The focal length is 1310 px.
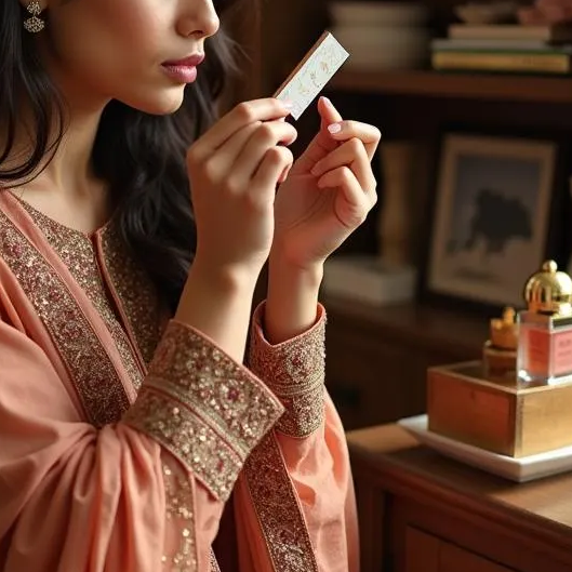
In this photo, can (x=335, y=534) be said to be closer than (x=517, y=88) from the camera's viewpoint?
Yes

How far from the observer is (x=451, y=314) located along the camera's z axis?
2480 millimetres

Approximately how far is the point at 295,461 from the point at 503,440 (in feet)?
0.77

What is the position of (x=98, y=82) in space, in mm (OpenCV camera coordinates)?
(-186, -202, 1288)

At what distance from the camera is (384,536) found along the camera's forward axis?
1.57 metres

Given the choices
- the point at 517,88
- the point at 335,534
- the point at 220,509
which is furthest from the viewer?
the point at 517,88

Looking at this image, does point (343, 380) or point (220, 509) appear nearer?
point (220, 509)

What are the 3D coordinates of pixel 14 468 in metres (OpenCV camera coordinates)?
(-0.22, 0.15, 1.09)

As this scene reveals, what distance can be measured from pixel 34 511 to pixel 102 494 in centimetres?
6

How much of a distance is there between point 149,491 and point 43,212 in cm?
36

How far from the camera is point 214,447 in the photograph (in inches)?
44.8

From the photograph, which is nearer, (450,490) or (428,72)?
(450,490)

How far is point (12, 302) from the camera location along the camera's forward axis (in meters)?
1.21

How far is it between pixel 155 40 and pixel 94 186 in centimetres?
25

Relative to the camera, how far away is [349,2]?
2527 mm

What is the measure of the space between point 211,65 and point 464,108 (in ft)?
3.57

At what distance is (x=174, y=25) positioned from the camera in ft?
4.10

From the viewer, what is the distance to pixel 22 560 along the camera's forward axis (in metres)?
1.08

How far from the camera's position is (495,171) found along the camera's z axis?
2470mm

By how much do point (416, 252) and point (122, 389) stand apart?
1471 mm

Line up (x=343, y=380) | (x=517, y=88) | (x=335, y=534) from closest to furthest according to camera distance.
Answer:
1. (x=335, y=534)
2. (x=517, y=88)
3. (x=343, y=380)

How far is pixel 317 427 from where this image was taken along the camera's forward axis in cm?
139

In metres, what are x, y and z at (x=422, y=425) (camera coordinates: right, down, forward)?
(0.16, 0.16, 1.56)
